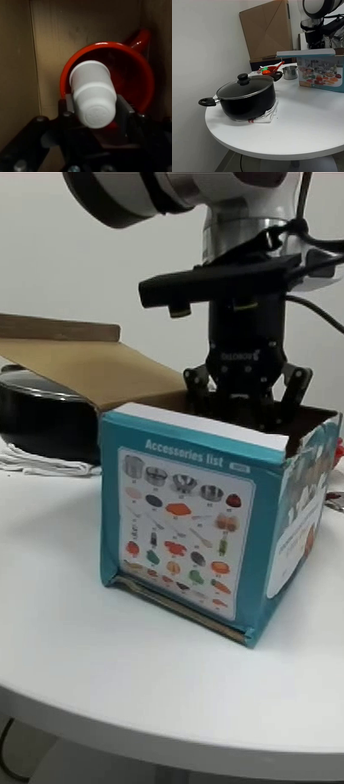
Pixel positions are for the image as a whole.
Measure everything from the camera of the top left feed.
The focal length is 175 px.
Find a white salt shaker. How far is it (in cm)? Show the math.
Pixel: (95, 93)
Endpoints: (73, 98), (115, 90)
Apparent size = sqrt((115 - 73)^2 + (98 - 90)^2) = 43 px
Physical size ≈ 3.6 cm
Depth = focal length * physical size / apparent size = 175 * 3.6 / 43 = 14.7 cm
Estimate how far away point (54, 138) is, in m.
0.117
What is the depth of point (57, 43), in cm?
24.6
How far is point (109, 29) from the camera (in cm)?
23.0
